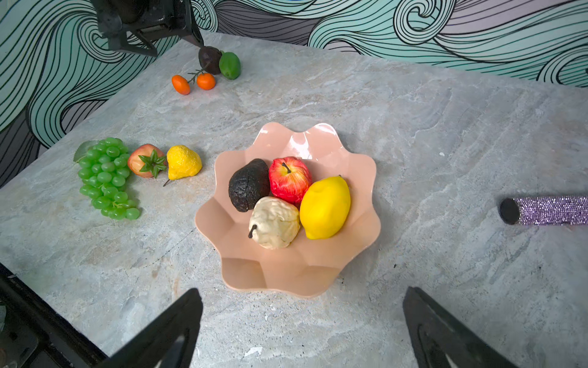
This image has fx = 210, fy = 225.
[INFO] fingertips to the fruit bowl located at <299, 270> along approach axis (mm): 126
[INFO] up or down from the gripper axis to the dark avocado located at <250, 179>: down
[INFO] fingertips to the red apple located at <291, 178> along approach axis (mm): 195
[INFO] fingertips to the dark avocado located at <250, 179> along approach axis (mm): 196
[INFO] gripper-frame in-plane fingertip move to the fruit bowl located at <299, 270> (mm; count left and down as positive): [2, 126]
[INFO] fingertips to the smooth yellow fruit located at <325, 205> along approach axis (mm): 157
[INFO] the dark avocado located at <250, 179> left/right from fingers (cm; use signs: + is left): 6.9
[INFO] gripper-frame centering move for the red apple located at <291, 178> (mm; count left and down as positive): [12, 38]
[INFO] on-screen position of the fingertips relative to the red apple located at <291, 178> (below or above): below
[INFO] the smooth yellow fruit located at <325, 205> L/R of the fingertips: right
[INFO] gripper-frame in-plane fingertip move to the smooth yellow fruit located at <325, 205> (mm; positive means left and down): [-32, 54]
